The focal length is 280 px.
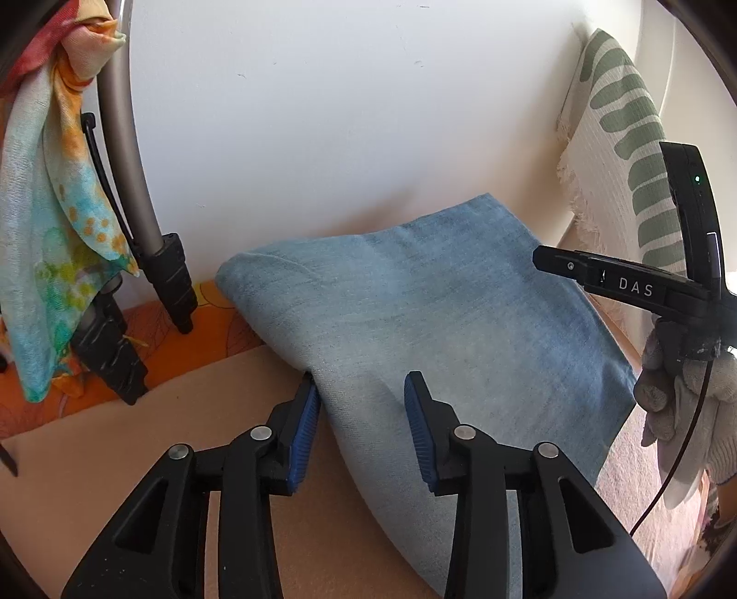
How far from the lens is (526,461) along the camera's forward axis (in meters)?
0.06

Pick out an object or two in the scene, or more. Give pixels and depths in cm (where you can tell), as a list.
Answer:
- light blue denim pants (438, 314): 16.4 cm
- tan mat (137, 442): 11.2 cm
- colourful scarf (50, 221)
- tripod (137, 194): 8.3 cm

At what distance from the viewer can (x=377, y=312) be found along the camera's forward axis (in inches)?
6.06

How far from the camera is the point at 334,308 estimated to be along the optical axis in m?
0.15

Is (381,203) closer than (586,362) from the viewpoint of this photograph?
No

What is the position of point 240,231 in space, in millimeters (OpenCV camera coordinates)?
(-97, -60, 207)

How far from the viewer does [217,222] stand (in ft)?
0.62

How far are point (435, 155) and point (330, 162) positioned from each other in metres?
0.12

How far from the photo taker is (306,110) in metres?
0.17

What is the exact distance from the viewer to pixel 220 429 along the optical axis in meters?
0.13

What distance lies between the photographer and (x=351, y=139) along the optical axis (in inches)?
7.93

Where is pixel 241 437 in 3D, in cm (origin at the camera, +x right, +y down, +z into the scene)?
(-3.6, 3.9, 7.2)

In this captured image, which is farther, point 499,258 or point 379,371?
point 499,258

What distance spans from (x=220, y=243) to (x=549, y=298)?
264mm

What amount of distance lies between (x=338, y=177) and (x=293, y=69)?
0.339 ft

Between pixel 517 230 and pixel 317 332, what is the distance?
199mm

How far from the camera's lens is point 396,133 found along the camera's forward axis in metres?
0.22

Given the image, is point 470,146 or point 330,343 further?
point 470,146
